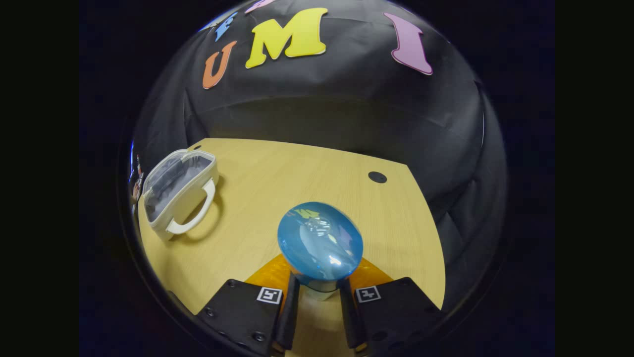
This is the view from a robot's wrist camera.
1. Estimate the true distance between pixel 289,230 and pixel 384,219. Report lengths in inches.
About 10.6 in.
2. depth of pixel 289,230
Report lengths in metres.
About 0.082 m.
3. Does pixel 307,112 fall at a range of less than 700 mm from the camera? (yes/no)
Yes.
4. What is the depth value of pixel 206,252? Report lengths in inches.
About 8.0 in.
